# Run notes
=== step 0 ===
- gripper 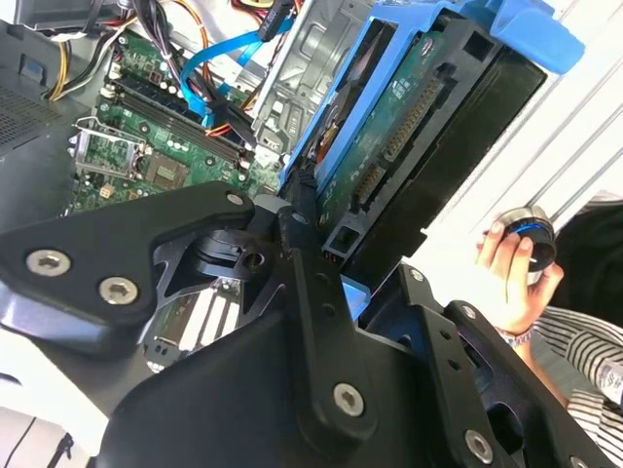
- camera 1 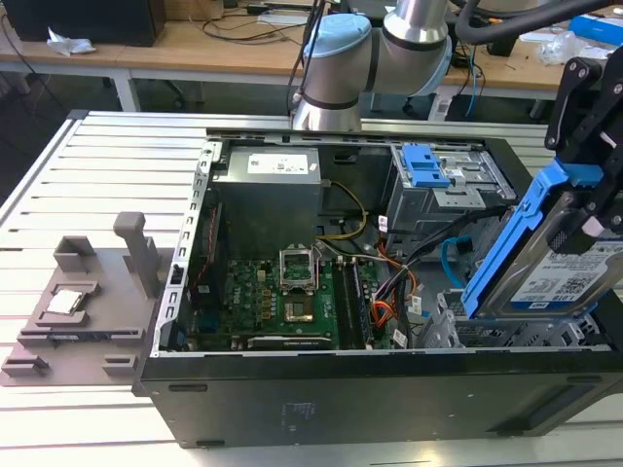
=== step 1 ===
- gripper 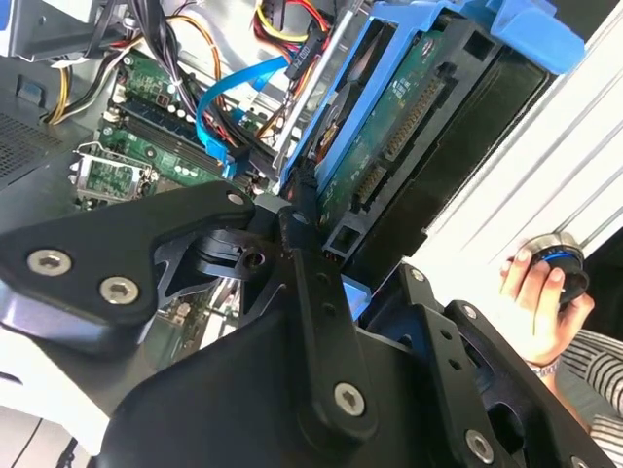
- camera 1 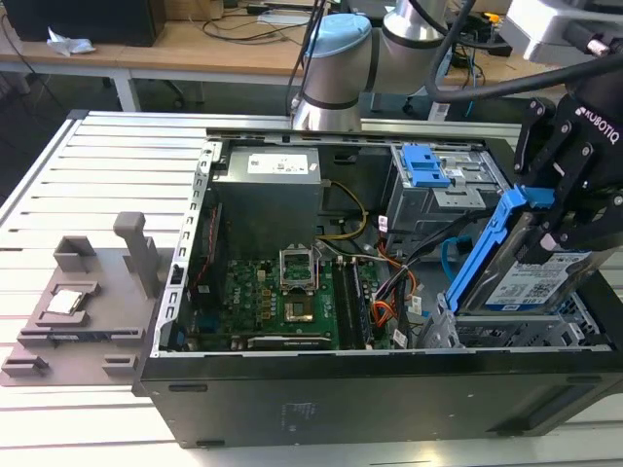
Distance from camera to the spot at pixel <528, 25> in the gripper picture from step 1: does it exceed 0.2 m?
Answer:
No.
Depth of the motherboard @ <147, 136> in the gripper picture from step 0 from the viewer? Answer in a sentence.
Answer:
The camera is 0.412 m from the motherboard @ <147, 136> in the gripper picture from step 0.
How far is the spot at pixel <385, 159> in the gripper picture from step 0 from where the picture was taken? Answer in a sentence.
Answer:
It's 0.109 m away.
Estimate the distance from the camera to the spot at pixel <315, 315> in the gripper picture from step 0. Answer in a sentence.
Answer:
I'd say 0.077 m.
